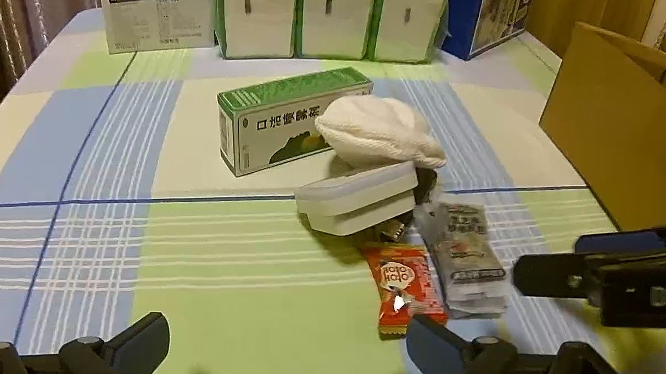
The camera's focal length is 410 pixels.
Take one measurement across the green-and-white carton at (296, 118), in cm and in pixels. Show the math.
Physical size ≈ 6.1 cm
Edges: (287, 77), (305, 156)
Apparent size = √((305 − 287)² + (156 − 77)²) = 81 px
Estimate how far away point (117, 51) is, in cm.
42.9
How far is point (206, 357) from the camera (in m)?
0.203
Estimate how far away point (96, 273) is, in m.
0.233
